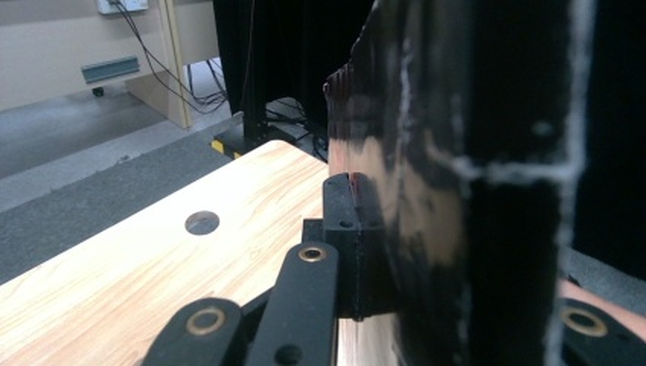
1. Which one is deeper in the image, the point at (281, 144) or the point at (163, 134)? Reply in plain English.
For the point at (163, 134) versus the point at (281, 144), the deeper object is the point at (163, 134).
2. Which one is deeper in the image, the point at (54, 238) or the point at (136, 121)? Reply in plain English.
For the point at (136, 121) versus the point at (54, 238), the deeper object is the point at (136, 121).
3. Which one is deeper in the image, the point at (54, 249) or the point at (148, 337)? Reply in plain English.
For the point at (148, 337) versus the point at (54, 249), the deeper object is the point at (54, 249).
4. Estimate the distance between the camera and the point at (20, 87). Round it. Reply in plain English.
Seen from the camera, the point at (20, 87) lies at a depth of 1.14 m.
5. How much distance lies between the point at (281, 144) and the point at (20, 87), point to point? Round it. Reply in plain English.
The distance from the point at (281, 144) to the point at (20, 87) is 1.10 m.
